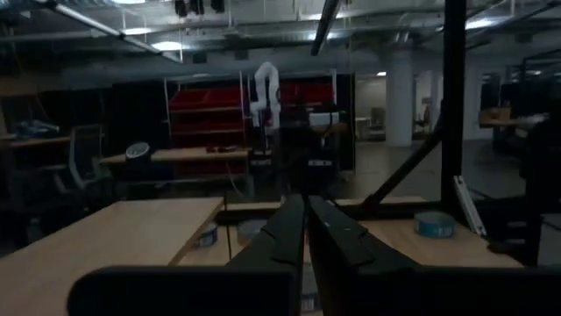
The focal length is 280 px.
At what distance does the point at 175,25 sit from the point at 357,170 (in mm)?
3007

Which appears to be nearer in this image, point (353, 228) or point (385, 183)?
point (353, 228)

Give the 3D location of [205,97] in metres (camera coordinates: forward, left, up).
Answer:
(3.611, 0.976, 0.795)

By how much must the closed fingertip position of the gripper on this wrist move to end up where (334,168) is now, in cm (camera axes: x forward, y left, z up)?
(48.8, -9.9, 0.1)

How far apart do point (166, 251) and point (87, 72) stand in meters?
4.51

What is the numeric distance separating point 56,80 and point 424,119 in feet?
17.12

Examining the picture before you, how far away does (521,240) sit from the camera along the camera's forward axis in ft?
2.30

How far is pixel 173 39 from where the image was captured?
405.3 centimetres

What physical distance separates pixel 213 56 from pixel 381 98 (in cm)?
257.8

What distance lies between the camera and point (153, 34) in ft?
12.45

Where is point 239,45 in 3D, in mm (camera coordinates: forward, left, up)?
(4182, 628, 1699)

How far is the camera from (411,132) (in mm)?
4268

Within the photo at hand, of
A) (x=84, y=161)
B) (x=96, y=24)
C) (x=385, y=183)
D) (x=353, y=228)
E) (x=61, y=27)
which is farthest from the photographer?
(x=61, y=27)

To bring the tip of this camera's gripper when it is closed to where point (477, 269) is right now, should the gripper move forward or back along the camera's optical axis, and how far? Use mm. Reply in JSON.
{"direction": "back", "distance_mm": 74}

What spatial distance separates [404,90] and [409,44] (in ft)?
2.28

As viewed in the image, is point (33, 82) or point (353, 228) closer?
point (353, 228)

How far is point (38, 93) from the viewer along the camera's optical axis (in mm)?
3715

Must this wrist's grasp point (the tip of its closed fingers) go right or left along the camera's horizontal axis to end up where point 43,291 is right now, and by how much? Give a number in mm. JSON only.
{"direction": "left", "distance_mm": 220}

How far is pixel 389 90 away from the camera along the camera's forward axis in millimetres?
4240

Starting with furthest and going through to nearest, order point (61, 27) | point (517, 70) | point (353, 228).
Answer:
1. point (517, 70)
2. point (61, 27)
3. point (353, 228)

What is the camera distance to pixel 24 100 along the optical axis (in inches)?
144.84

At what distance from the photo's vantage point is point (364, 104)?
4255 mm

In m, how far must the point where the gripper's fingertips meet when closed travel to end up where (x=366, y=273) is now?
0.06

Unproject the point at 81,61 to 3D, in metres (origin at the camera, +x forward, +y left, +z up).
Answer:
(3.814, 2.731, 1.336)

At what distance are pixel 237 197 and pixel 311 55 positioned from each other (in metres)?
2.37

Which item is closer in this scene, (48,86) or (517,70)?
(48,86)

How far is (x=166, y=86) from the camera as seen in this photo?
3.80m
